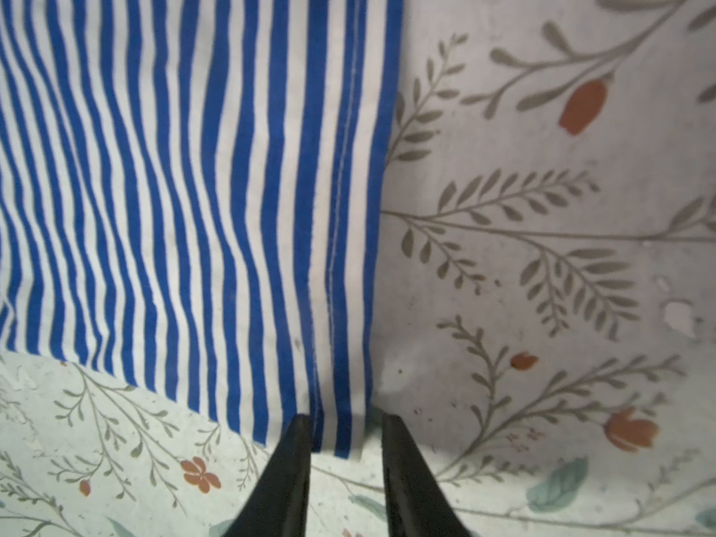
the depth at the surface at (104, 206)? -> 10.3 cm
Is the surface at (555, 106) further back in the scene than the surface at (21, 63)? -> no
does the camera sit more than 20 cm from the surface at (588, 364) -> no
